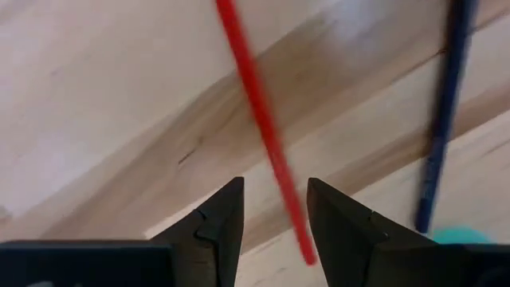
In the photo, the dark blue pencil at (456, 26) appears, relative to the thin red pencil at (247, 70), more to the right.
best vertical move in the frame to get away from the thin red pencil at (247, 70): down
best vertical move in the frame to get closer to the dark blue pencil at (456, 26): up
